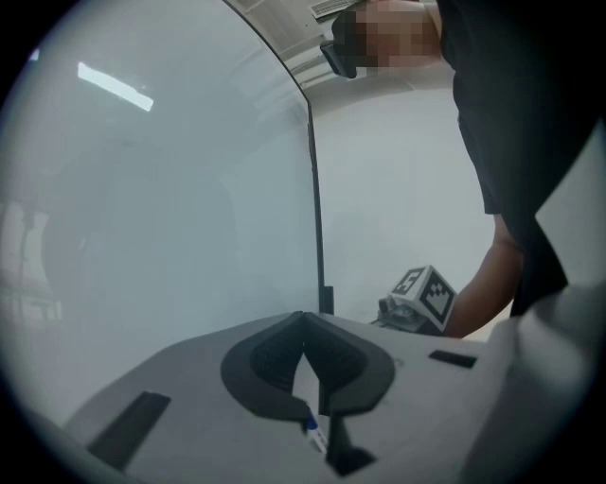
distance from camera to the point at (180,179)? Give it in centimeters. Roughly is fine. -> Looks like 8 centimeters.
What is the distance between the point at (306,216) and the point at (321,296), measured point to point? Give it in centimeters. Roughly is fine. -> 14 centimeters
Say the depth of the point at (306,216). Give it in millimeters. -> Roughly 236 millimeters.
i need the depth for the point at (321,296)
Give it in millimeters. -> It's about 239 millimeters away.
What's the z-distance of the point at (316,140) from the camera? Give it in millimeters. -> Somewhere near 1093 millimeters.
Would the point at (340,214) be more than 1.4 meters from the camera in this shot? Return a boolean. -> False
